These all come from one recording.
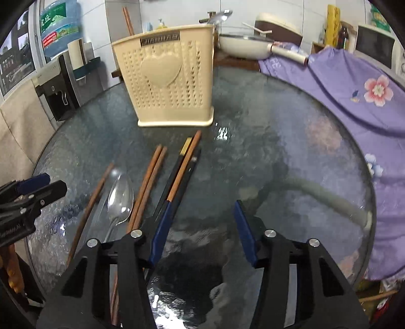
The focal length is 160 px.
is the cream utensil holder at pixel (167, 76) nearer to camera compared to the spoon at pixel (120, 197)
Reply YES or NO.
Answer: NO
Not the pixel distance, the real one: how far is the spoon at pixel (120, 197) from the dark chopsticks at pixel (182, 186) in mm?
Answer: 70 millimeters
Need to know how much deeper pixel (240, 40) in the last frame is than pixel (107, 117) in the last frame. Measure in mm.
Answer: 212 millimeters
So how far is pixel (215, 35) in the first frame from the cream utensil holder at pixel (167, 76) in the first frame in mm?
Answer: 703 millimeters
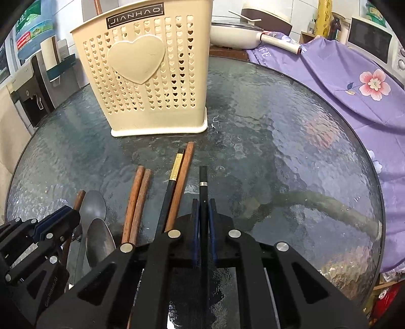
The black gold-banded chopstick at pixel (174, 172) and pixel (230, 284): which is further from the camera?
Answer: the black gold-banded chopstick at pixel (174, 172)
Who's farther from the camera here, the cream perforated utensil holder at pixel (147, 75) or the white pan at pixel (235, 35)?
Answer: the white pan
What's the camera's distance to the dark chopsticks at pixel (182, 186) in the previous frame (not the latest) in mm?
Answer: 171 millimeters
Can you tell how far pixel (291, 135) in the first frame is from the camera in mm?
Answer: 228 millimeters
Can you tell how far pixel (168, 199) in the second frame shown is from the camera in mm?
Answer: 132 millimeters
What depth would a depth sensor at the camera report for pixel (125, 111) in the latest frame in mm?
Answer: 160 millimeters
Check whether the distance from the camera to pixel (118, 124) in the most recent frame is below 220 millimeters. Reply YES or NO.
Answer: YES
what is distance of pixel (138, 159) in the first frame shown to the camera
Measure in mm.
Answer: 204 millimeters
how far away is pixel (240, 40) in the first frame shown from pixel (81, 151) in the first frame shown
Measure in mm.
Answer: 712 millimeters
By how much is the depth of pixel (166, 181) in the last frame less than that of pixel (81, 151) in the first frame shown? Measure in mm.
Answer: 81 millimeters
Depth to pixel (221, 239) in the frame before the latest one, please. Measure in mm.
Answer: 133 millimeters
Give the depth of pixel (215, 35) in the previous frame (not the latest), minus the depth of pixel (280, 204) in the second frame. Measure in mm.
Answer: 479 millimeters
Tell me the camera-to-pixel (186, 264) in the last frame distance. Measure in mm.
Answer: 64 millimeters
